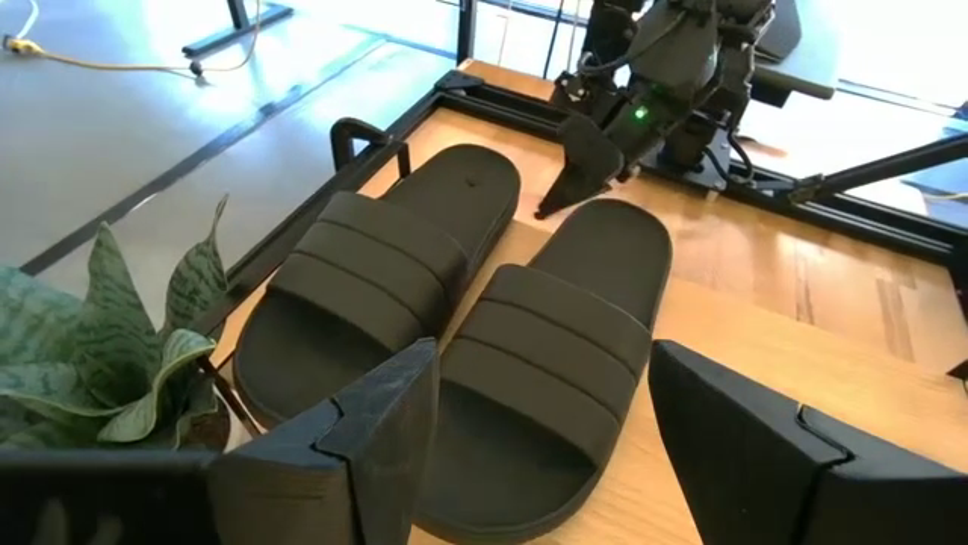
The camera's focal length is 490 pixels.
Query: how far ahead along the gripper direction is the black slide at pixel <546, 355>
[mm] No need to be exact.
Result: 106 millimeters
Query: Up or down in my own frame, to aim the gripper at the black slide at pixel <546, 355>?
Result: down
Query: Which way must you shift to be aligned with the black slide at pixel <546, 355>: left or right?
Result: right
